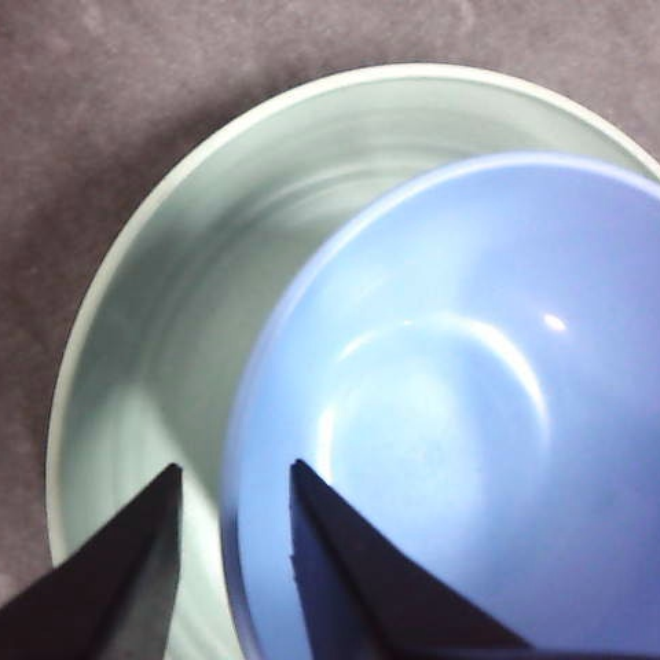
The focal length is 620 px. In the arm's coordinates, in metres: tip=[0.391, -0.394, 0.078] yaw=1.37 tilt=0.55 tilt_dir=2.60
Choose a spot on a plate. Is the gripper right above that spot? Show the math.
Plate: at (187, 288)
Going straight down, the gripper lands at: (240, 479)
Gap right in the image ≈ -0.008 m
Gap up in the image ≈ 0.044 m
Image right, in the arm's axes = (cos(yaw), sin(yaw)) = (cos(1.37), sin(1.37)) = (0.199, 0.980)
Image up, in the arm's axes = (-sin(yaw), cos(yaw)) = (-0.980, 0.199)
Move = gap right · image right + gap up · image up = -0.008 · (0.199, 0.980) + 0.044 · (-0.980, 0.199) = (-0.045, 0.001) m
Target = tip + move = (0.391, -0.394) + (-0.045, 0.001) = (0.346, -0.393) m
Length of the move = √((-0.045)² + 0.001²) = 0.045 m
Lined up (within 0.02 m)? 0.045 ≥ 0.02, so no
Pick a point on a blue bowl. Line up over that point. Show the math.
Blue bowl: at (462, 360)
Going straight down, the gripper lands at: (240, 479)
Gap right in the image ≈ 0.067 m
Gap up in the image ≈ 0.028 m
Image right, in the arm's axes = (cos(yaw), sin(yaw)) = (cos(1.37), sin(1.37)) = (0.199, 0.980)
Image up, in the arm's axes = (-sin(yaw), cos(yaw)) = (-0.980, 0.199)
Move = gap right · image right + gap up · image up = 0.067 · (0.199, 0.980) + 0.028 · (-0.980, 0.199) = (-0.014, 0.071) m
Target = tip + move = (0.391, -0.394) + (-0.014, 0.071) = (0.377, -0.323) m
Length of the move = √((-0.014)² + 0.071²) = 0.072 m
Lined up already (within 0.02 m)? 0.072 ≥ 0.02, so no
